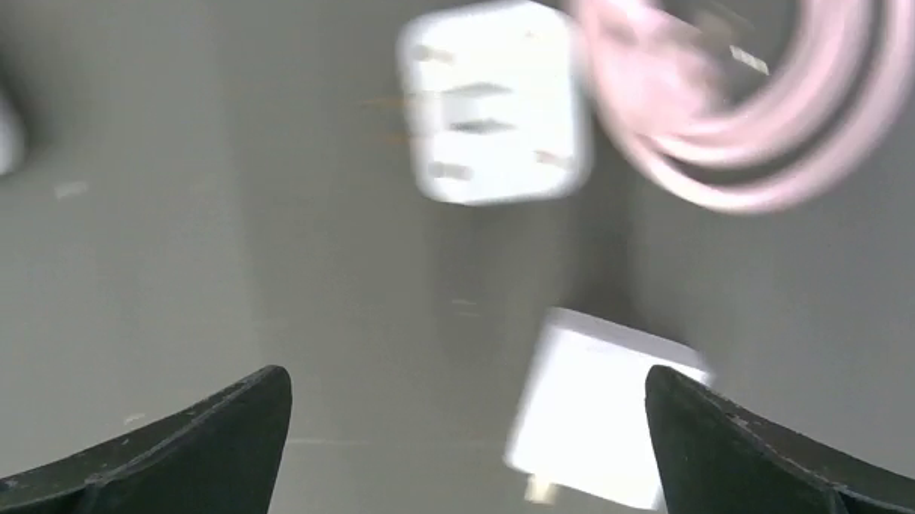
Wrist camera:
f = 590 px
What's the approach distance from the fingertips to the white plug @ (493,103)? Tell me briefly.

4.0in from the fingertips.

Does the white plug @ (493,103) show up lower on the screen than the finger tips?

No.

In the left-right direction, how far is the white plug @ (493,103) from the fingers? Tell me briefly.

0.3in right, more or less.

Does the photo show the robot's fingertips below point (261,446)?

No.

